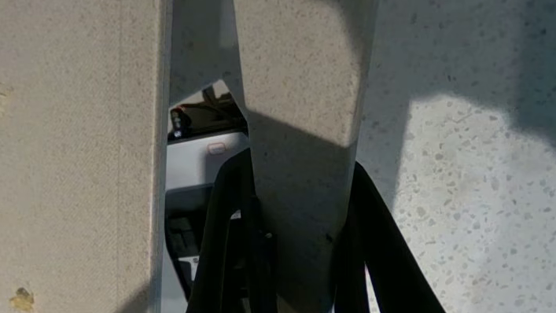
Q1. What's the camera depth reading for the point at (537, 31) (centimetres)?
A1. 22.0 cm

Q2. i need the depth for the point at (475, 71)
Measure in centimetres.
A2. 22.9 cm

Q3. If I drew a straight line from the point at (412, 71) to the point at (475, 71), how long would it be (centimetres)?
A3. 2.7 cm

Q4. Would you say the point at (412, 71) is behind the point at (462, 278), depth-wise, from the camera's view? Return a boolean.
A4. false

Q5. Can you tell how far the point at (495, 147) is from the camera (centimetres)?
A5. 24.2 cm

